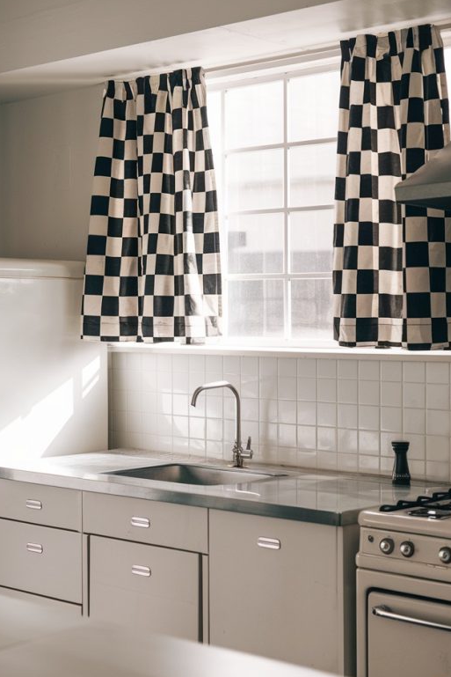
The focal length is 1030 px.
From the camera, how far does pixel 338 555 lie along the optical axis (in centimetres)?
300

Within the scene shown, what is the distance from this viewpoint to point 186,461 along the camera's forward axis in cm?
411

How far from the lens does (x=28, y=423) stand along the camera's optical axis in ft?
13.9

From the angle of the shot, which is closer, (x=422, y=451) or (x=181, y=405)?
(x=422, y=451)

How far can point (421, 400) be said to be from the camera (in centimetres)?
359

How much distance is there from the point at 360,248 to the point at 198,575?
1.24 m

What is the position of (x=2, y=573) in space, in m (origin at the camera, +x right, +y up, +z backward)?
(-0.87, -0.92, -4.02)

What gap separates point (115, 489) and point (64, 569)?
0.44 meters

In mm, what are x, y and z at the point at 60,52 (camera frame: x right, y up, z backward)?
(-662, 1145, -4150)

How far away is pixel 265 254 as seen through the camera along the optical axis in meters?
4.16

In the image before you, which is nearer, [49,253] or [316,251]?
[316,251]

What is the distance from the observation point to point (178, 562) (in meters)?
3.40

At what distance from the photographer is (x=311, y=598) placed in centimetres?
305

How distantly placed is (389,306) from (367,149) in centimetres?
55

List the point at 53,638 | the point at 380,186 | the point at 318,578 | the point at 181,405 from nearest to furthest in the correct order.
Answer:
the point at 53,638, the point at 318,578, the point at 380,186, the point at 181,405

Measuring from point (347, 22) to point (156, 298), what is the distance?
4.29ft

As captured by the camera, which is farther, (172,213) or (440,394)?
(172,213)

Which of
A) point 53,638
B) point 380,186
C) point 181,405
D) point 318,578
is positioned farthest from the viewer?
point 181,405

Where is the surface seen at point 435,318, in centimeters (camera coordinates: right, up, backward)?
(68, 7, -336)

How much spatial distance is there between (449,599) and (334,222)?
57.0 inches

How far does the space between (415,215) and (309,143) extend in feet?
2.52

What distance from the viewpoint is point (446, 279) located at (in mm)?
3382

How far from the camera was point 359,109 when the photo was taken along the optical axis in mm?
3611
